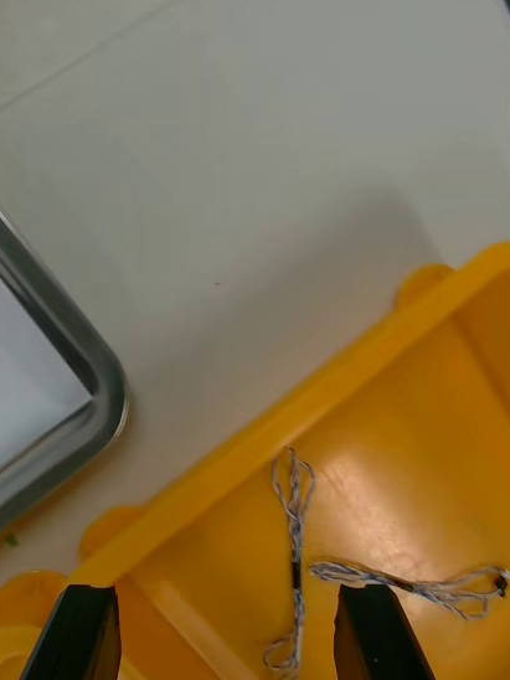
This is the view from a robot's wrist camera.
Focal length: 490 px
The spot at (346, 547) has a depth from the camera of 31.9 centimeters.
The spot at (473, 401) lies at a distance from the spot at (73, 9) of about 33.8 centimeters.
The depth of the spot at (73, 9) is 26.0 centimeters.
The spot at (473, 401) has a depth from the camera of 34.0 centimeters.
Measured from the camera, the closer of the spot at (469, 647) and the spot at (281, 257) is the spot at (281, 257).
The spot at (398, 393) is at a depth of 32.3 centimeters.
